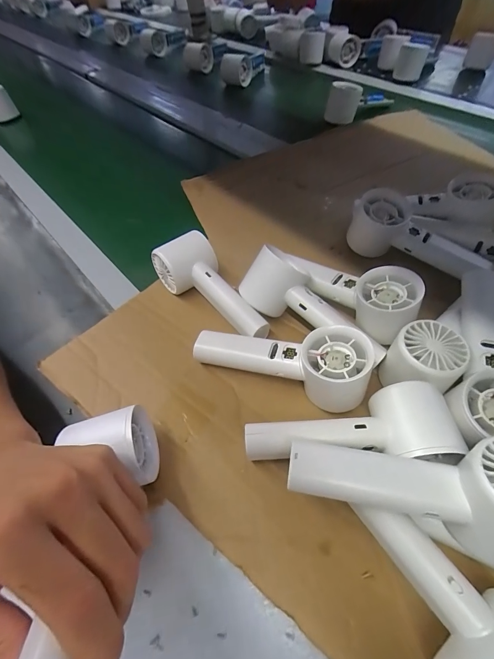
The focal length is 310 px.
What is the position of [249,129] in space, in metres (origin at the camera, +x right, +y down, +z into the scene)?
(0.005, -0.387, 0.609)

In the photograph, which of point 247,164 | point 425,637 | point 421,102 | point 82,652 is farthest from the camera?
point 421,102

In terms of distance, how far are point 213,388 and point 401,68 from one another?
0.833m

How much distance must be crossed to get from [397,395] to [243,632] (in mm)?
190

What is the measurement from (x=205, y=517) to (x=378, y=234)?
0.324 meters

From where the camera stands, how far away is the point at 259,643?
0.199 meters

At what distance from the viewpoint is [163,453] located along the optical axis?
26.2 cm

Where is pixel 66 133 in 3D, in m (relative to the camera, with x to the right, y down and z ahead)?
(-0.472, -0.511, 0.821)

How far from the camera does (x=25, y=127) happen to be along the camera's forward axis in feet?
2.439

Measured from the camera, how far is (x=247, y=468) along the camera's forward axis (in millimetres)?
249

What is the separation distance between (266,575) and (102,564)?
0.121 meters

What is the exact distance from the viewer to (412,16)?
0.835 metres

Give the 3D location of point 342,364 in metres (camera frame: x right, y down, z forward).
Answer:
(0.079, 0.028, 0.258)

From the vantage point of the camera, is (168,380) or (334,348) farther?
(168,380)

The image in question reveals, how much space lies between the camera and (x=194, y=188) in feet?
1.663

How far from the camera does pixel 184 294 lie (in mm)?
372

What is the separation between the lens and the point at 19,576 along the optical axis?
122 millimetres

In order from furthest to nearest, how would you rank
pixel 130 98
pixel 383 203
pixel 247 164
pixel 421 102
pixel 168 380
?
pixel 130 98, pixel 421 102, pixel 247 164, pixel 383 203, pixel 168 380

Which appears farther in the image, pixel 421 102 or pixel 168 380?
pixel 421 102

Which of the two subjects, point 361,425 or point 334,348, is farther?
point 334,348

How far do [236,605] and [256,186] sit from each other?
504 mm

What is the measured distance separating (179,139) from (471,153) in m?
0.570

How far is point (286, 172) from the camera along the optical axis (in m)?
0.499
